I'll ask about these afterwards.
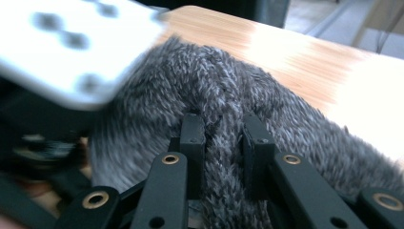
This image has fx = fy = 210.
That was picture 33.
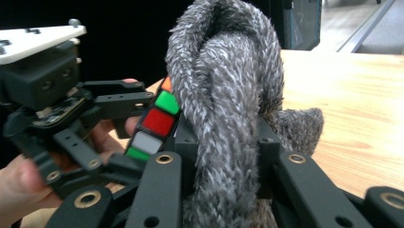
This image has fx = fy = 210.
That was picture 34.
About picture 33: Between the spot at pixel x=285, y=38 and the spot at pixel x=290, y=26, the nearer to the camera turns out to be the spot at pixel x=285, y=38.
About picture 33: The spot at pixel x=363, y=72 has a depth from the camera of thirty-three centimetres.
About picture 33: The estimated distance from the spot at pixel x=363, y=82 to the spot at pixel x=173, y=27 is thirty-nine centimetres.
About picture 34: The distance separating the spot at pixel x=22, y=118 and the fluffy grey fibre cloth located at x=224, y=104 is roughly sixteen centimetres.
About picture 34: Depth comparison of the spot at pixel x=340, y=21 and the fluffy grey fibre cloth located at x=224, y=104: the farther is the spot at pixel x=340, y=21.
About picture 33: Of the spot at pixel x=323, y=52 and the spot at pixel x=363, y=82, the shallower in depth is the spot at pixel x=363, y=82.
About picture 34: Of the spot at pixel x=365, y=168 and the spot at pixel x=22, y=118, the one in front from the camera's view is the spot at pixel x=22, y=118.
